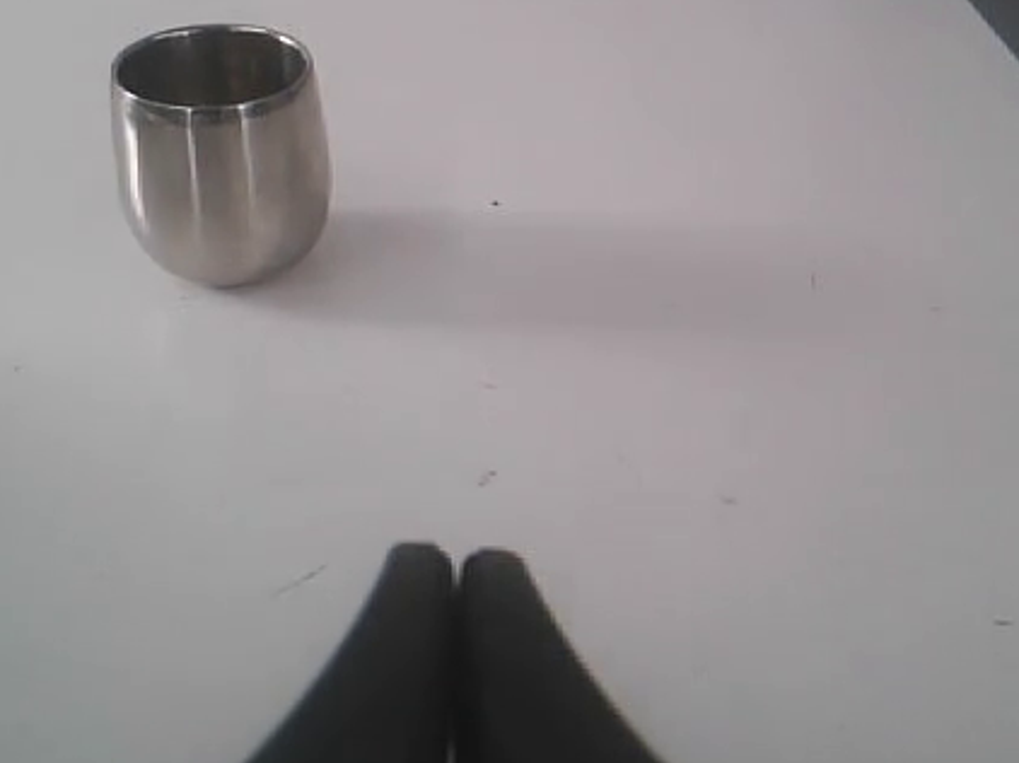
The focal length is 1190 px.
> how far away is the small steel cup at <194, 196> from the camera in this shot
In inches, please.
15.8 inches.
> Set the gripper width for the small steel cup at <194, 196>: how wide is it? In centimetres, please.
7.1 centimetres.
